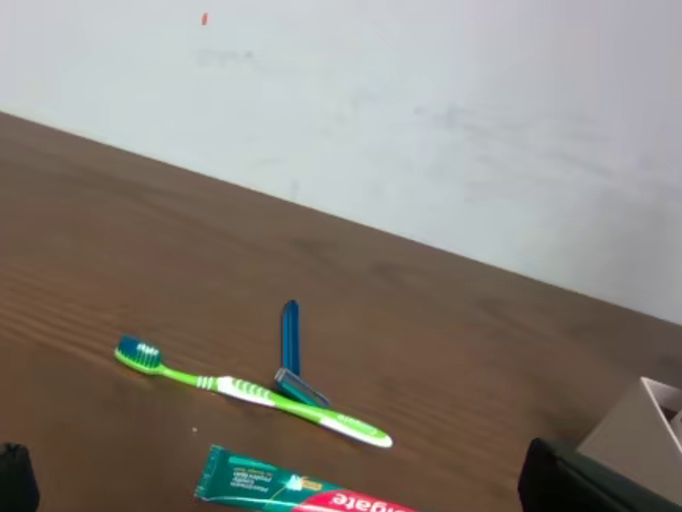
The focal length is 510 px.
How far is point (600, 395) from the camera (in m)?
0.439
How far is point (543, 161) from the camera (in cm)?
54.2
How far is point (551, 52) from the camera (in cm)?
49.1
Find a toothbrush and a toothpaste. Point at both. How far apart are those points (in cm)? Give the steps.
Toothbrush: at (138, 354), depth ≈ 32.8 cm
Toothpaste: at (242, 482), depth ≈ 26.8 cm
Difference in the image plane ≈ 9.1 cm
Depth difference = 32.8 - 26.8 = 6.0 cm
Total distance = √(difference in the image plane² + depth difference²) = √(9.1² + 6.0²) = 10.9 cm
